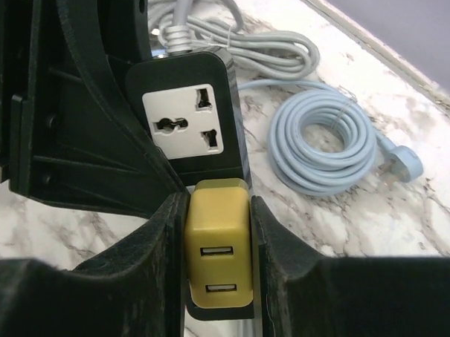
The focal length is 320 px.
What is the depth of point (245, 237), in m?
0.119
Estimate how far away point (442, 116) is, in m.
0.363
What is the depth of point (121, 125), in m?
0.138
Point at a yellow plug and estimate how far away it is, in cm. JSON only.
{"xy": [217, 220], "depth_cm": 12.3}
